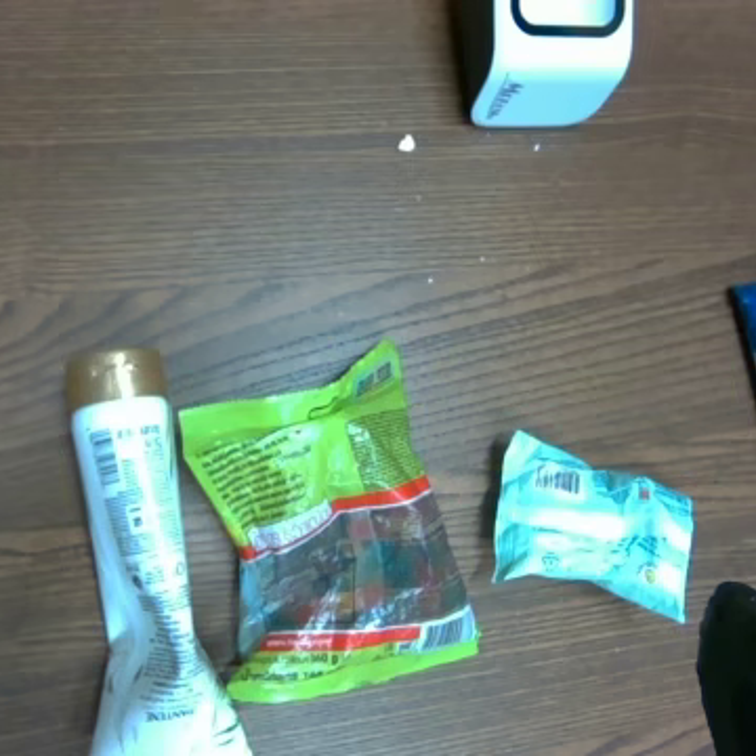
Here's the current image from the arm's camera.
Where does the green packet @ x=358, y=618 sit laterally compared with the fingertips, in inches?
Approximately 0.6 in to the right.
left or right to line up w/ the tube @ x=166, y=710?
Left, judging by the image.
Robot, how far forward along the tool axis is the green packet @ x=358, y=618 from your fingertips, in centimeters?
Looks like 18.5 cm.
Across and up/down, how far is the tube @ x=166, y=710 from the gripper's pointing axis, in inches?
Move the gripper 2.8 in to the left and 7.5 in down.
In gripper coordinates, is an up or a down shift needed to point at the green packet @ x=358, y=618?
Shift down.
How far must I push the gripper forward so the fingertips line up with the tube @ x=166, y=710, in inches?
5.3 in or so.
